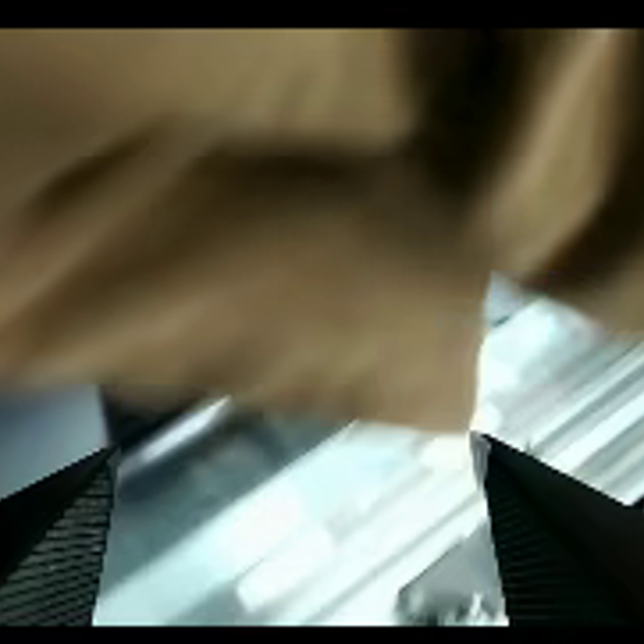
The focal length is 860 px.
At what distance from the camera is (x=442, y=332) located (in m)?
0.265

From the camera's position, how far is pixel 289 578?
1.005 ft

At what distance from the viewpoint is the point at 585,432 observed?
385mm

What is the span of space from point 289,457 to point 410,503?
0.088m

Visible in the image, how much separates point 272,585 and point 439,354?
0.104 meters

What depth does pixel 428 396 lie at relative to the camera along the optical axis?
11.19 inches

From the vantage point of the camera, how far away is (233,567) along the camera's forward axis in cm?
27.7

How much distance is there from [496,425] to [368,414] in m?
0.082

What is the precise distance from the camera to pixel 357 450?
278 millimetres

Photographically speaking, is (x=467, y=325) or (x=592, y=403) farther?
(x=592, y=403)

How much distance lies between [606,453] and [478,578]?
0.408 feet

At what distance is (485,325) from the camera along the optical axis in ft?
0.914

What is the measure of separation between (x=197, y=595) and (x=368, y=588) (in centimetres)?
9.8

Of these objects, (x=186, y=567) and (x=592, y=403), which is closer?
(x=186, y=567)

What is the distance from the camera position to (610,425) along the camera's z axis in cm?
39.4

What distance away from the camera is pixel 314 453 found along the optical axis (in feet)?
0.869

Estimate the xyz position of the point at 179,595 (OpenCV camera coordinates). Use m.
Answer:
(-0.045, 0.088, 0.270)

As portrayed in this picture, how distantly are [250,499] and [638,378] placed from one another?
20.6cm

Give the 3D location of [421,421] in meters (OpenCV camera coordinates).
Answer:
(0.034, 0.034, 0.291)

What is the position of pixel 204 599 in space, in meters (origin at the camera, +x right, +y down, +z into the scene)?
(-0.039, 0.092, 0.279)
